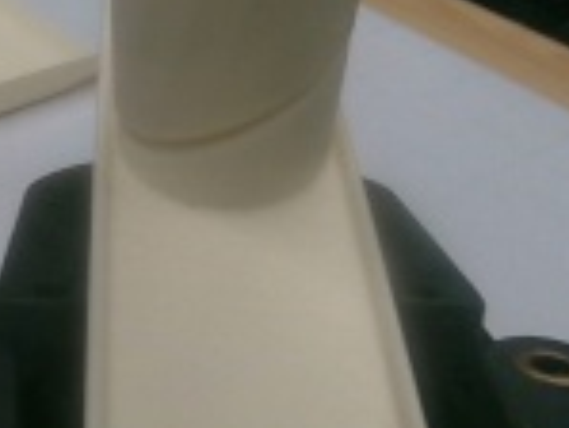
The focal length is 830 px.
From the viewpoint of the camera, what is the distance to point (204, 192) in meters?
0.09

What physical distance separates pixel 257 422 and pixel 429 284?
0.03 meters

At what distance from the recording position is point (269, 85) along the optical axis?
0.09m

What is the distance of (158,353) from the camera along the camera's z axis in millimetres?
77

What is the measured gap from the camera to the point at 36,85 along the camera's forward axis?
1.193 feet

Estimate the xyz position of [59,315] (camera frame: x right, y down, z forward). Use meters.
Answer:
(-0.022, 0.010, 0.080)

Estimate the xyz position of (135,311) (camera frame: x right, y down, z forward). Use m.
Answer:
(-0.015, 0.010, 0.080)

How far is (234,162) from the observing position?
91 millimetres

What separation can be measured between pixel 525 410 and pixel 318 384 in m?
0.02

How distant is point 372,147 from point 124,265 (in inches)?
12.00

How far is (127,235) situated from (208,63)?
0.065ft

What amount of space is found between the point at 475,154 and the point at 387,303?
31.5cm

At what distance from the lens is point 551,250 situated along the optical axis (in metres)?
0.34

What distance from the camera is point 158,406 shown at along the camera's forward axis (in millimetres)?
73

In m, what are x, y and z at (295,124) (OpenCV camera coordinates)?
(0.001, -0.010, 0.091)

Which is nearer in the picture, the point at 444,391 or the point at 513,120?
the point at 444,391

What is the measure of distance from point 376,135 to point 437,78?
7.0 cm

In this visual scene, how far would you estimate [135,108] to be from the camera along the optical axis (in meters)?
0.09

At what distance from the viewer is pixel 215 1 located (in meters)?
0.08
